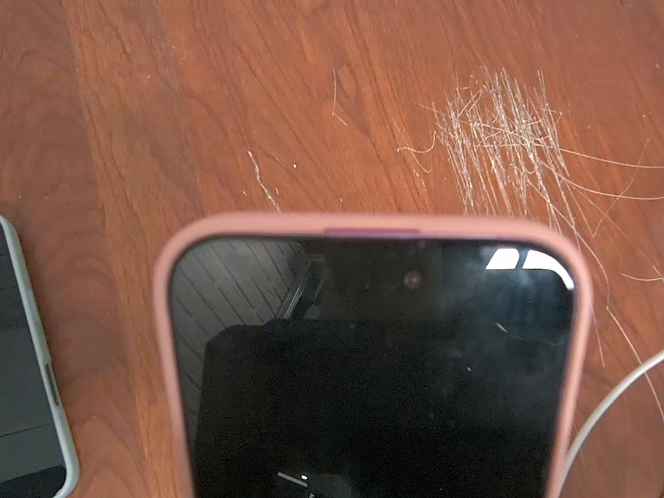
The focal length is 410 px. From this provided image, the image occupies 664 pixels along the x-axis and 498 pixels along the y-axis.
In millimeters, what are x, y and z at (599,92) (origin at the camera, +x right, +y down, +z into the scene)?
(252, -135, 377)

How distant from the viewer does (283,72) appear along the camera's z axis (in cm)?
32.2

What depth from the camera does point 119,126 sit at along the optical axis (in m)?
0.28

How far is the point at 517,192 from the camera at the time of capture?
31.9 centimetres

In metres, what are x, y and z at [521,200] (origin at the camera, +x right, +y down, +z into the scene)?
(0.152, -0.035, 0.317)

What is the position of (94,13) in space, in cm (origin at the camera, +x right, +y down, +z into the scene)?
(-15.7, -14.6, 31.3)

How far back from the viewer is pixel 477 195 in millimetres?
312

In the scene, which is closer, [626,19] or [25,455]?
[25,455]

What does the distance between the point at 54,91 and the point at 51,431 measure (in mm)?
195

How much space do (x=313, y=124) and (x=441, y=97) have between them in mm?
111

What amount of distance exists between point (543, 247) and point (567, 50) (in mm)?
409

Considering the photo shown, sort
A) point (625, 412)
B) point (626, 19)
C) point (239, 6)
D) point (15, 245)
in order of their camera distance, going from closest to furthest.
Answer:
point (15, 245) < point (625, 412) < point (239, 6) < point (626, 19)

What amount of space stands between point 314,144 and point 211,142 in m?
0.07

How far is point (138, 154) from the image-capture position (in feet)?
0.92

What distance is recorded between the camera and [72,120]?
11.06 inches

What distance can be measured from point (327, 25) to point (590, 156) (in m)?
0.24

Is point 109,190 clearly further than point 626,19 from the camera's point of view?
No

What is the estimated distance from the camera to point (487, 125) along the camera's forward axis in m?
0.34

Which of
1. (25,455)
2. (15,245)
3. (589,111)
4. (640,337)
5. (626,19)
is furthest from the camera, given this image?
(626,19)

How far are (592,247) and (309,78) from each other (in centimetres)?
25.5

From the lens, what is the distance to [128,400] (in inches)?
8.80

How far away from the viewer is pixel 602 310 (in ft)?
0.96

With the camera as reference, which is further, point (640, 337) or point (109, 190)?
point (640, 337)
